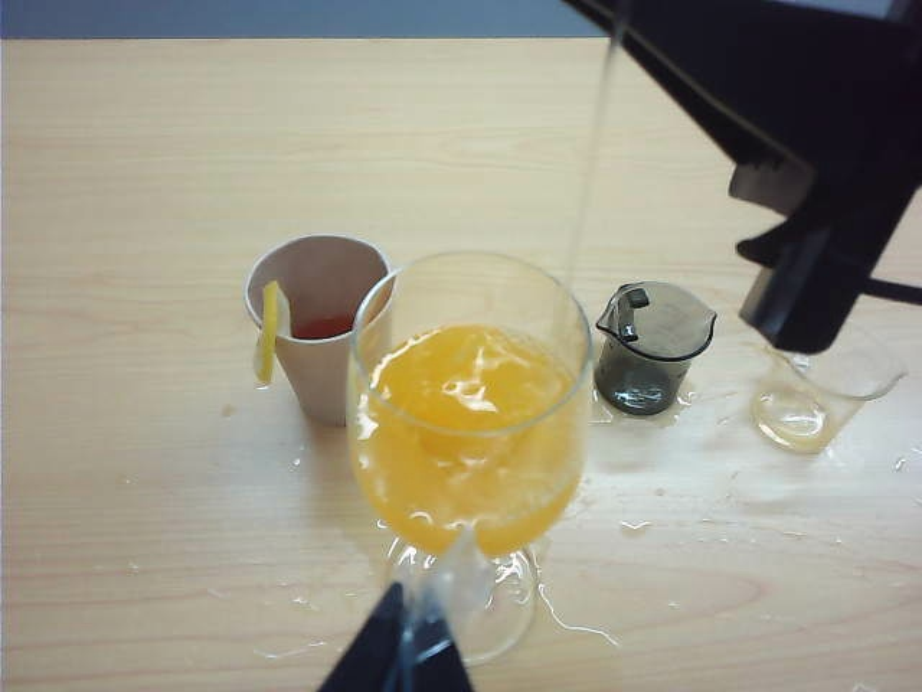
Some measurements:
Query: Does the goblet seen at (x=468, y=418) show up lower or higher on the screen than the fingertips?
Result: Higher
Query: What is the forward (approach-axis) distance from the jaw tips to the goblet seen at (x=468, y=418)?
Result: 10 centimeters
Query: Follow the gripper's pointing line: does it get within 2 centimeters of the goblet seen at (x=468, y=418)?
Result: No
